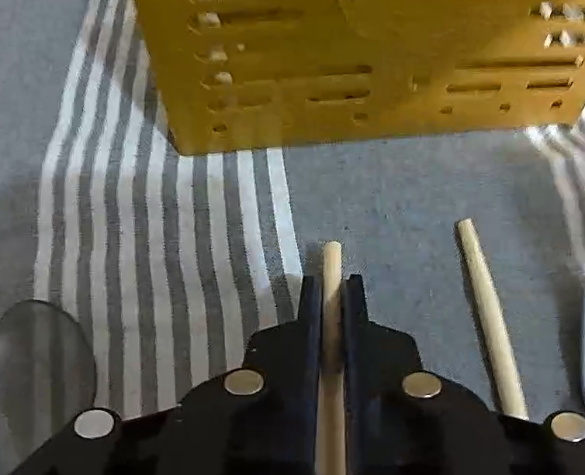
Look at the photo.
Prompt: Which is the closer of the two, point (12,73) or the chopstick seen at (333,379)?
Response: the chopstick seen at (333,379)

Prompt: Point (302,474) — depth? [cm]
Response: ~7.0cm

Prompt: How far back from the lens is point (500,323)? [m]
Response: ~0.126m

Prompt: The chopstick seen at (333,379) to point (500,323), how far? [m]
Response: ~0.050m

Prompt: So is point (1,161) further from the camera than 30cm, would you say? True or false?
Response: false

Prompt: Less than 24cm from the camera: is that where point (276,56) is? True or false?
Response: true

